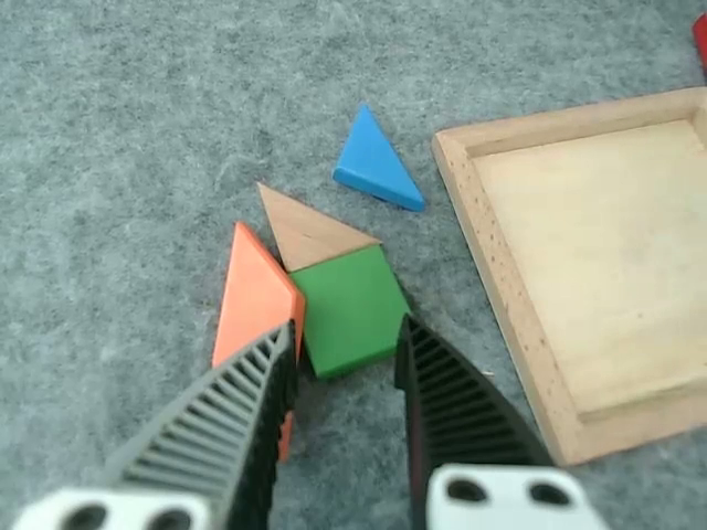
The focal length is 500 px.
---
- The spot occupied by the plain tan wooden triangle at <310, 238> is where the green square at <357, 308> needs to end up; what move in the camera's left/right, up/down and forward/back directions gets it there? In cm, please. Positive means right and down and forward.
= (-1, -2, 0)
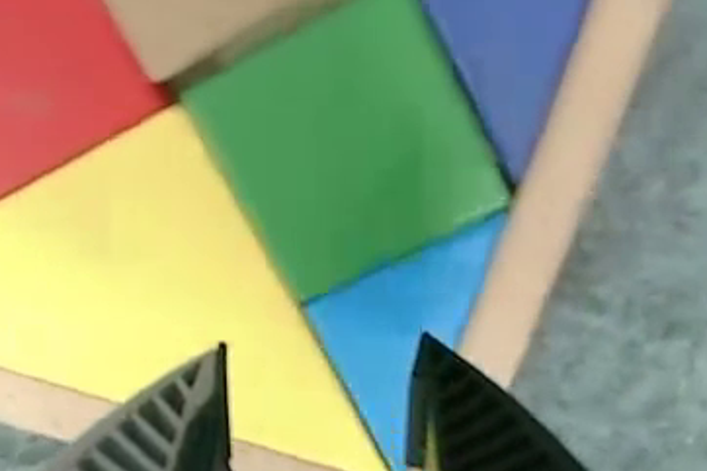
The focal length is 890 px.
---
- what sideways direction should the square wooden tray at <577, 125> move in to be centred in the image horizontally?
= left
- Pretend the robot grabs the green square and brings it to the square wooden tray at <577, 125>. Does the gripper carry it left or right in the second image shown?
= right
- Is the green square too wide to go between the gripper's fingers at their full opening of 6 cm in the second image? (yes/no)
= No
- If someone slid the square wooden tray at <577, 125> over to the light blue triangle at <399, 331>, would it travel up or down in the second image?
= down
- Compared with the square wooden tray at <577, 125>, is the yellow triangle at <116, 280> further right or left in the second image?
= left
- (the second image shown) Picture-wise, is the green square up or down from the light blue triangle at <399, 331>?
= up
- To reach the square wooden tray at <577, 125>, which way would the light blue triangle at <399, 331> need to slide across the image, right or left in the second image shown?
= right
